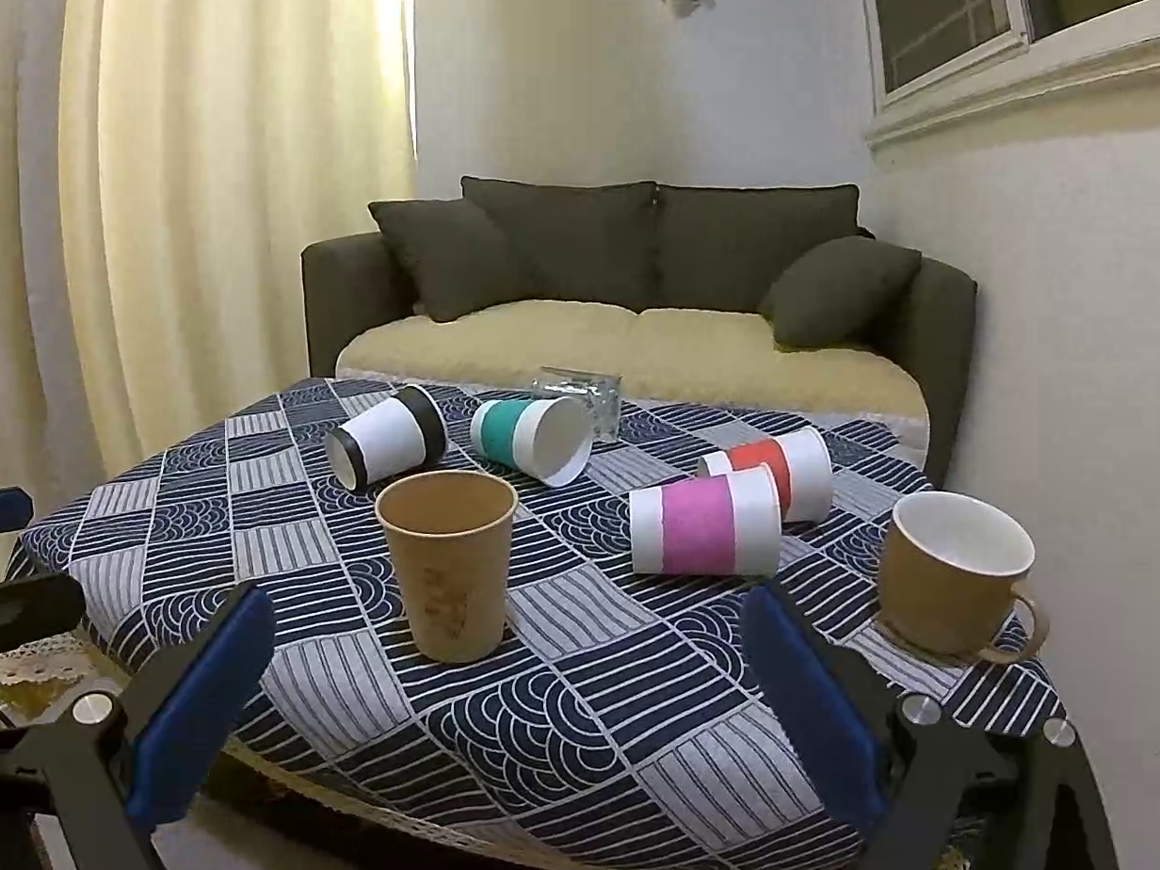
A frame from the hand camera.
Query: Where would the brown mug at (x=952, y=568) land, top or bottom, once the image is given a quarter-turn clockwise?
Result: Bottom.
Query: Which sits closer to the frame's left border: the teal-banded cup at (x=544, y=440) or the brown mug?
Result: The teal-banded cup.
